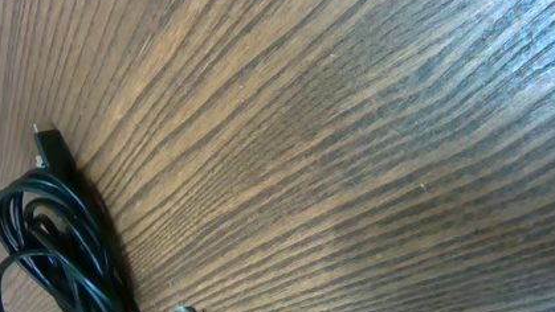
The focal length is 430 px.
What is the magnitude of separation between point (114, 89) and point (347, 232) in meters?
0.124

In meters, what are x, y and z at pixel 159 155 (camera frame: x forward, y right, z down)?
(0.184, -0.050, 0.000)

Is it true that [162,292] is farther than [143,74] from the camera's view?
Yes

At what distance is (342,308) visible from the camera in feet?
0.458

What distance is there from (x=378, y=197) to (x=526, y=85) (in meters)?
0.047

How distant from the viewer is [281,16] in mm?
127

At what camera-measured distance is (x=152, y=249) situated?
0.680ft

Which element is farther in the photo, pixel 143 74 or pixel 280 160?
pixel 143 74

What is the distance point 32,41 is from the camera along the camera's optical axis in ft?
0.763

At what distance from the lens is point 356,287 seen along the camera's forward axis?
134 millimetres

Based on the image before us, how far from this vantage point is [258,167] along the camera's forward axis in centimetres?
14.8

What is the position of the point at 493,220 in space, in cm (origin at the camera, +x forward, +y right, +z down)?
(10.2, 5.2, 1.6)

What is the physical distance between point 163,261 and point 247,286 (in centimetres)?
5.5

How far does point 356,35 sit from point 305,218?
6.0cm

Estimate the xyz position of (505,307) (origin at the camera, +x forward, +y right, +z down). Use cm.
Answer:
(10.5, 5.7, 3.8)

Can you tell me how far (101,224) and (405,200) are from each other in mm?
169

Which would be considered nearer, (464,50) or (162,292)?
(464,50)

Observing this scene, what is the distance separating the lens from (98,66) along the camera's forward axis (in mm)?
197

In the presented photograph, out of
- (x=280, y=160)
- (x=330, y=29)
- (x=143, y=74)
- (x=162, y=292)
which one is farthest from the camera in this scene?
(x=162, y=292)

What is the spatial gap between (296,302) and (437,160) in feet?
0.251

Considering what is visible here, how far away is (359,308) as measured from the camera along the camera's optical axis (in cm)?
13.5

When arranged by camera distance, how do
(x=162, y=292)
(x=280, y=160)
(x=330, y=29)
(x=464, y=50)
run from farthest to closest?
(x=162, y=292) → (x=280, y=160) → (x=330, y=29) → (x=464, y=50)

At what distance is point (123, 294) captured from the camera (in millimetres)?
229
